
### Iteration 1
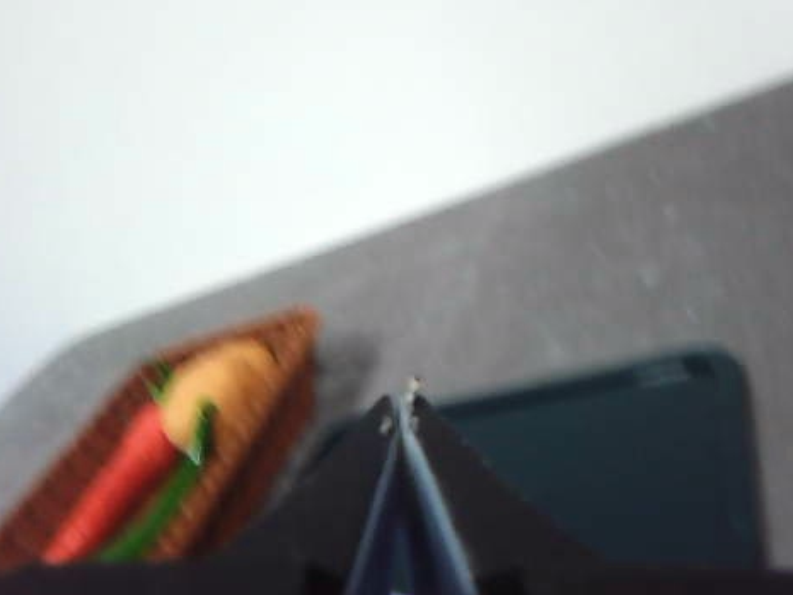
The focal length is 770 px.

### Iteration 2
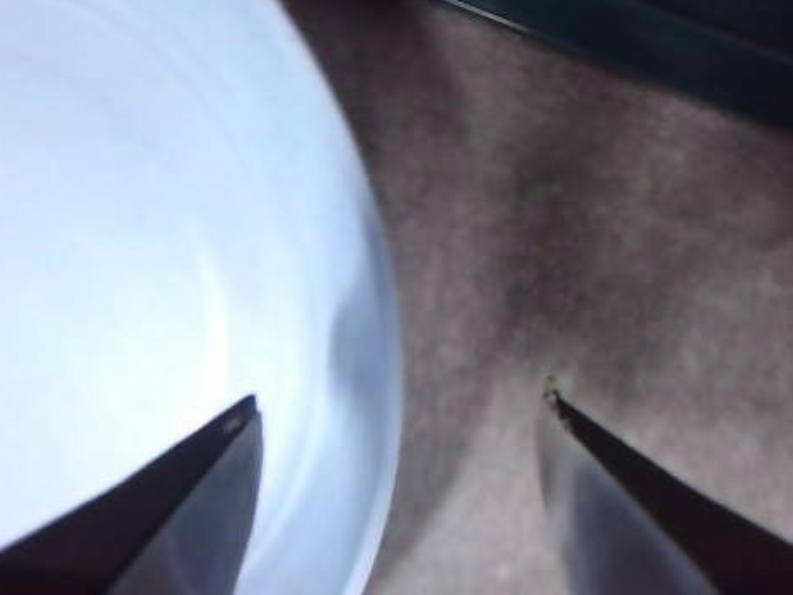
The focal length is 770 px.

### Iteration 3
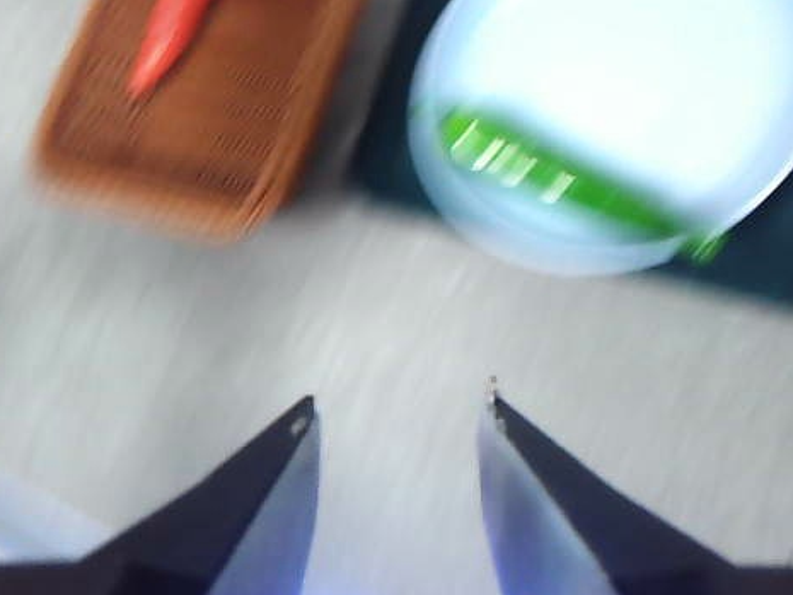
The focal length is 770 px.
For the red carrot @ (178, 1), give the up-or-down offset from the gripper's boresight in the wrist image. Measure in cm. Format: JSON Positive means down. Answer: {"down_cm": -5.3}
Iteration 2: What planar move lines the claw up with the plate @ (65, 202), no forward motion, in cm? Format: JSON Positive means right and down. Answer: {"right_cm": -7.0, "down_cm": -2.7}
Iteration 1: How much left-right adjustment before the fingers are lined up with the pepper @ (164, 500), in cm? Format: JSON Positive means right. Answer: {"right_cm": -15.4}
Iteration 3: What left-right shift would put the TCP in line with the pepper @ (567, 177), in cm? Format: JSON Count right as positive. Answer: {"right_cm": 8.3}
